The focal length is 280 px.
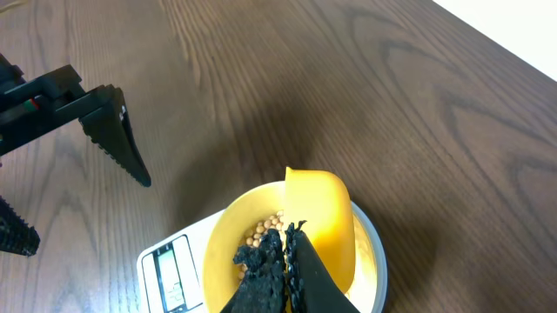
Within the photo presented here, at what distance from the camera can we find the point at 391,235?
10.36 inches

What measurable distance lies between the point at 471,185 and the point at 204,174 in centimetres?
28.0

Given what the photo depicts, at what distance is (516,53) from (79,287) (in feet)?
1.832

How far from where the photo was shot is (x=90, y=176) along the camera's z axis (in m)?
0.368

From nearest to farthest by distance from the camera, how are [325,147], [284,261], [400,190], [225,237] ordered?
[284,261], [225,237], [400,190], [325,147]

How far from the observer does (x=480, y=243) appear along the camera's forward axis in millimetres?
246

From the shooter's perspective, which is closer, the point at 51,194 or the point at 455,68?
the point at 455,68

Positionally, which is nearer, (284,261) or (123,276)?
(284,261)

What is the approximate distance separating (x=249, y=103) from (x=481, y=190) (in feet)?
0.898

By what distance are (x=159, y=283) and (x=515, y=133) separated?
38.4 centimetres

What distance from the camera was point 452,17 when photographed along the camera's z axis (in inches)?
14.80

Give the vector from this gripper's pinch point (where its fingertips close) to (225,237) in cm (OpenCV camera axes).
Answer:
(-3.8, 2.9, 12.3)

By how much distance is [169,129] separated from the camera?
1.245 ft

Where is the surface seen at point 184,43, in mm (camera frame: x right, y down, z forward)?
(-151, -182, 461)

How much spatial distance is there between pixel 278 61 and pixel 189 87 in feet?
0.443

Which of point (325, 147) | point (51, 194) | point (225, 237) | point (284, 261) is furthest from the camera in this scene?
point (51, 194)

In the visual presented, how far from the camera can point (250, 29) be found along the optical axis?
1.461 ft

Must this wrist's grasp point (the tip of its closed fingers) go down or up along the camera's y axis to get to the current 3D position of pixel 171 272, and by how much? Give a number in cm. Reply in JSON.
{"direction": "down", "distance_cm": 7.7}

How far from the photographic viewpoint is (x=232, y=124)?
0.361 meters

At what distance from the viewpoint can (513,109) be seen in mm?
298

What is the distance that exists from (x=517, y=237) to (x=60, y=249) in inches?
18.50

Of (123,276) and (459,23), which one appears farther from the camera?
(459,23)

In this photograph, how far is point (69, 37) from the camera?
54.0 cm

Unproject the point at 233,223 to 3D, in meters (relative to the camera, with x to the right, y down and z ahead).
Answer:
(-0.033, 0.054, 0.221)

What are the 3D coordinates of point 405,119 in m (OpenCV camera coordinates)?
(0.146, -0.040, 0.317)

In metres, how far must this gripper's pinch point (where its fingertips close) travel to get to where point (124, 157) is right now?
0.155

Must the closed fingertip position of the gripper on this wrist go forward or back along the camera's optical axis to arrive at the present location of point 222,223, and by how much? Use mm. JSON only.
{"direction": "forward", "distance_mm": 120}
